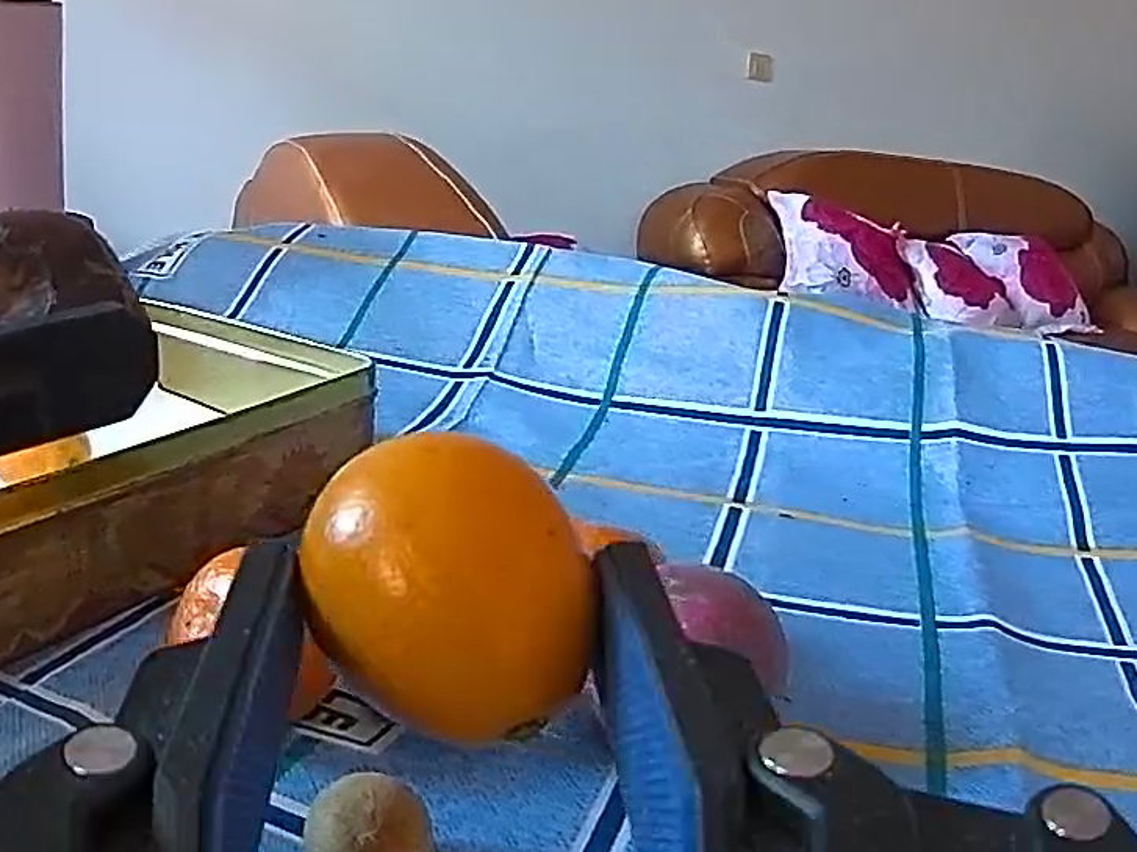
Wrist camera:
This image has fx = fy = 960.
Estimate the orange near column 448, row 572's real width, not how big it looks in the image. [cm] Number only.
3.2
